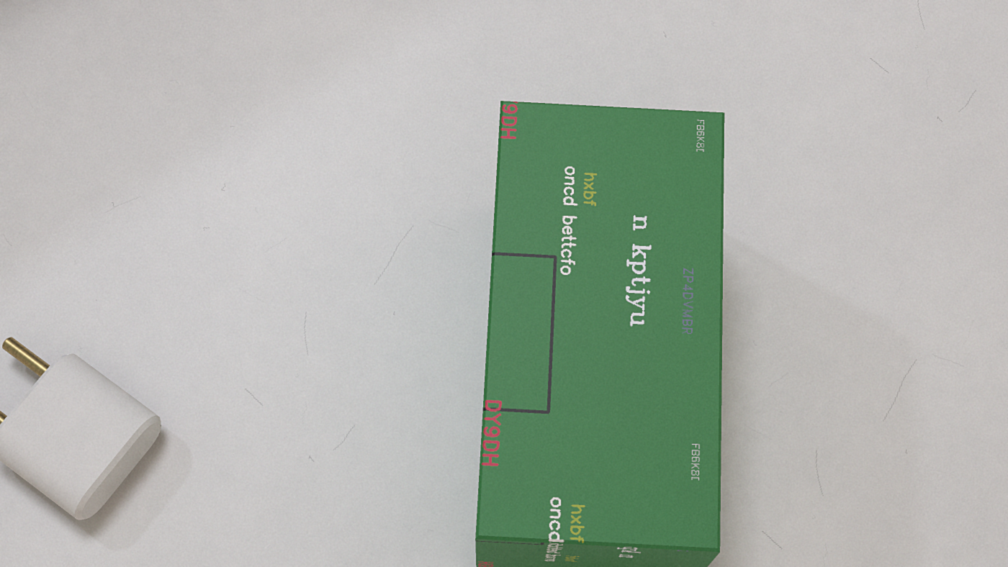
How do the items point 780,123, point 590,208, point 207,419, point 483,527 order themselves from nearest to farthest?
point 483,527 < point 590,208 < point 207,419 < point 780,123

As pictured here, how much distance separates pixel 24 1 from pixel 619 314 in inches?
9.40

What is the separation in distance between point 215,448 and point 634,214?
0.489 ft

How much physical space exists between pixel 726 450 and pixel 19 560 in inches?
8.25

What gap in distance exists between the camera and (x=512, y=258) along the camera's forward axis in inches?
16.70

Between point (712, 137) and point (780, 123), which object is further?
point (780, 123)

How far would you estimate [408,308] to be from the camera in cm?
50.0

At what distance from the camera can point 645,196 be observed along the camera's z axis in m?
0.430

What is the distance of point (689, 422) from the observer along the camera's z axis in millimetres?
411

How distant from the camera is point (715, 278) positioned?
423mm

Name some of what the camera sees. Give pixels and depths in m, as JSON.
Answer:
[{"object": "charger", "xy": [74, 432], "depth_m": 0.468}]

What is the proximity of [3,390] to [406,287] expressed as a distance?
0.408 ft

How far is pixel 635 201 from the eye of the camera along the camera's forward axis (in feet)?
1.409

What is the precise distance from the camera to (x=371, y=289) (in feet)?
1.648

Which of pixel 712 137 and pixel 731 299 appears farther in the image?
pixel 731 299

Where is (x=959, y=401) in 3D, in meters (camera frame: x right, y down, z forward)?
(0.137, 0.036, 0.493)

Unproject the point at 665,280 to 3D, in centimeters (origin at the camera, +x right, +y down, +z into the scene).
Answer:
(4.2, -0.1, 42.3)

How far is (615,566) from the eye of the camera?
432mm
